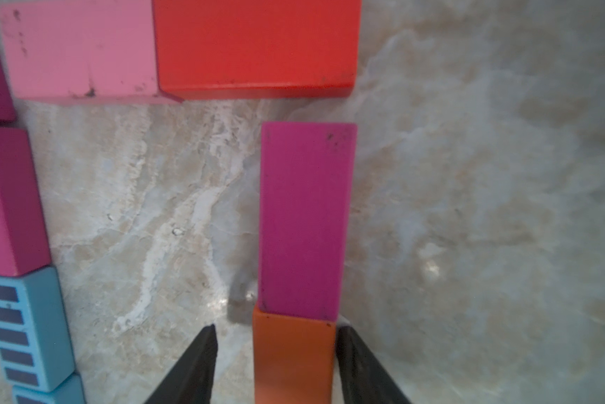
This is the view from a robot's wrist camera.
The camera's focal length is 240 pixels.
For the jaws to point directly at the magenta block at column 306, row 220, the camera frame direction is up.
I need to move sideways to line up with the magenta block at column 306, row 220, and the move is 0.3 inches right.
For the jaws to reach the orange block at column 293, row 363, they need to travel 0.2 inches right, 0.0 inches down and 0.3 inches back.
